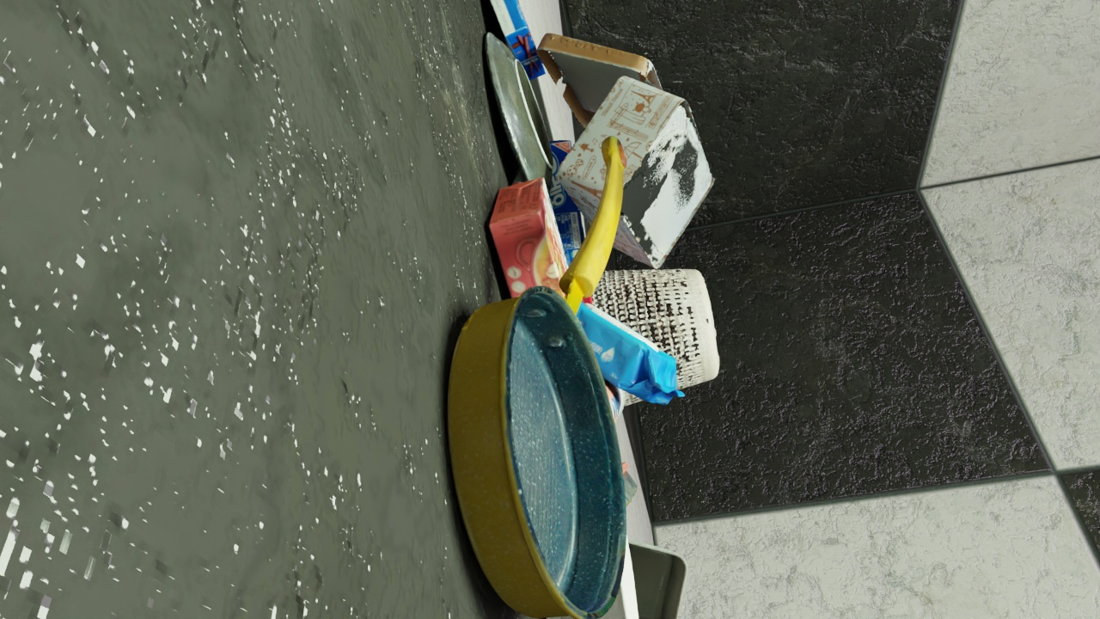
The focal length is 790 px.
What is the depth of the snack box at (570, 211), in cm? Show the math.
Edge pixels: (551, 141), (574, 256)
True span: about 13.3 cm
Apparent span = sqrt((574 - 551)^2 + (256 - 141)^2) = 117 px
Distance from the camera = focal length * true span / apparent span = 790 * 13.3 / 117 = 89.8 cm
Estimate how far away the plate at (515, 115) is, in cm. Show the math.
Edge pixels: (492, 33), (540, 178)
True span: about 15.5 cm
Apparent span = sqrt((540 - 492)^2 + (178 - 33)^2) = 153 px
Distance from the camera = focal length * true span / apparent span = 790 * 15.5 / 153 = 80.0 cm
